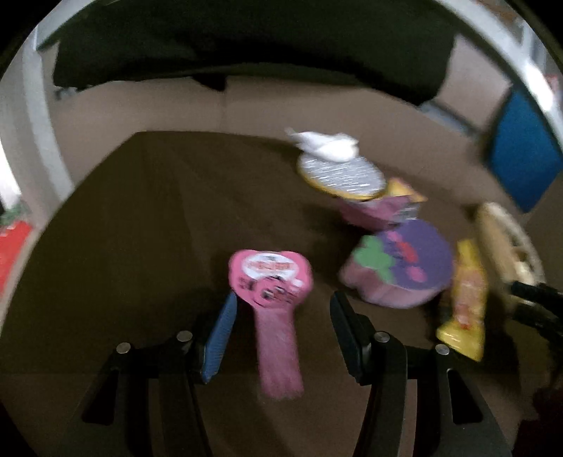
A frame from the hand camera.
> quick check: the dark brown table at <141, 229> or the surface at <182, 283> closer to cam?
The surface at <182, 283>.
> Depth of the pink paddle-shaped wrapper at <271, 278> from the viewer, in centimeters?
12 centimeters.
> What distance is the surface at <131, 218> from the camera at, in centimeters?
16 centimeters.
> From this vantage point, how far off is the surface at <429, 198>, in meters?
0.26 meters.
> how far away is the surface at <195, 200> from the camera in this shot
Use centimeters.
19 centimeters.
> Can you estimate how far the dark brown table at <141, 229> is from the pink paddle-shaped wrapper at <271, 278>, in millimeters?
123 millimeters.
